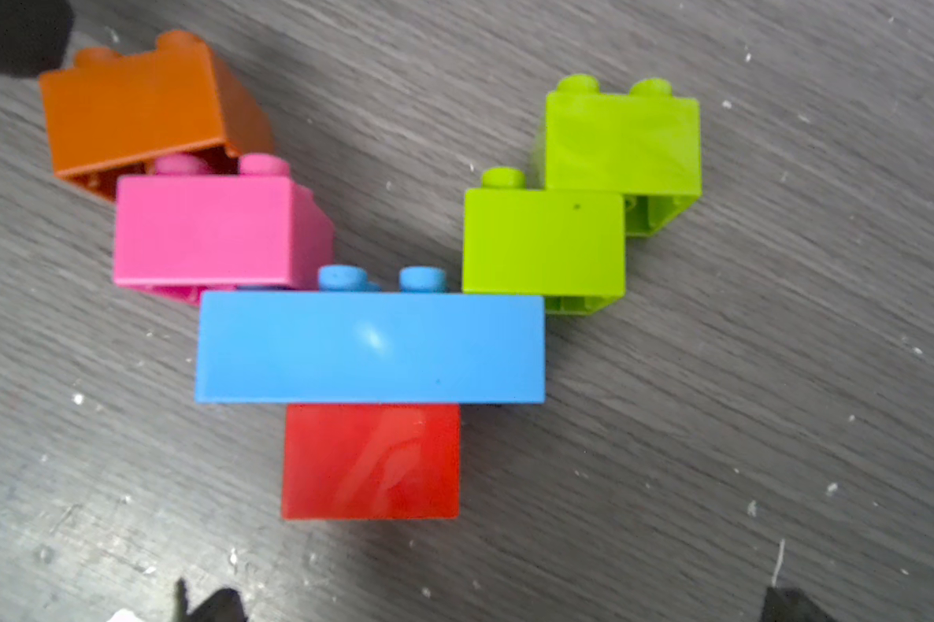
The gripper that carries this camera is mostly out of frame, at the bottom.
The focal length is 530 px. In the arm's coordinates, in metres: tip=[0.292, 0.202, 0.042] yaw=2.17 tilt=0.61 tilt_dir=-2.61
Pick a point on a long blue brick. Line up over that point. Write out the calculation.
Long blue brick: at (286, 345)
Spot straight below the gripper: (524, 563)
Gap right in the picture ~ -0.044 m
Gap up in the picture ~ 0.044 m
Picture right, in the arm's axes = (cos(yaw), sin(yaw)) = (cos(2.17), sin(2.17)) = (-0.564, 0.826)
Picture up, in the arm's axes = (-sin(yaw), cos(yaw)) = (-0.826, -0.564)
Move = gap right * picture right + gap up * picture up = -0.044 * (-0.564, 0.826) + 0.044 * (-0.826, -0.564) = (-0.012, -0.061) m
Target = tip + move = (0.292, 0.202) + (-0.012, -0.061) = (0.280, 0.141) m
Length of the move = sqrt((-0.012)**2 + (-0.061)**2) = 0.062 m
Lined up to begin with (within 0.02 m)? 0.062 >= 0.02, so no
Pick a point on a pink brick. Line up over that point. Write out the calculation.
Pink brick: at (207, 234)
Spot straight below the gripper: (524, 563)
Gap right in the picture ~ -0.059 m
Gap up in the picture ~ 0.063 m
Picture right, in the arm's axes = (cos(yaw), sin(yaw)) = (cos(2.17), sin(2.17)) = (-0.564, 0.826)
Picture up, in the arm's axes = (-sin(yaw), cos(yaw)) = (-0.826, -0.564)
Move = gap right * picture right + gap up * picture up = -0.059 * (-0.564, 0.826) + 0.063 * (-0.826, -0.564) = (-0.019, -0.084) m
Target = tip + move = (0.292, 0.202) + (-0.019, -0.084) = (0.273, 0.118) m
Length of the move = sqrt((-0.019)**2 + (-0.084)**2) = 0.086 m
Lined up to begin with (within 0.02 m)? 0.086 >= 0.02, so no
